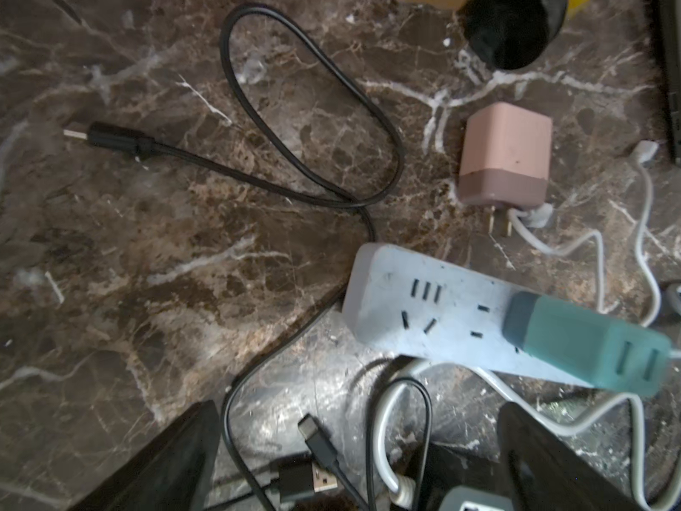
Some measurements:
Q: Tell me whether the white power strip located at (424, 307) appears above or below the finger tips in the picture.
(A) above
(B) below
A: (A)
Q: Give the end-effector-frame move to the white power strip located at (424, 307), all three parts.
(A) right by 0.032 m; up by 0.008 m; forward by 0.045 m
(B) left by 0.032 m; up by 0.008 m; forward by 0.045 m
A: (A)
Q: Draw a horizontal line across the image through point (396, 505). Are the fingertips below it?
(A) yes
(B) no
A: (B)
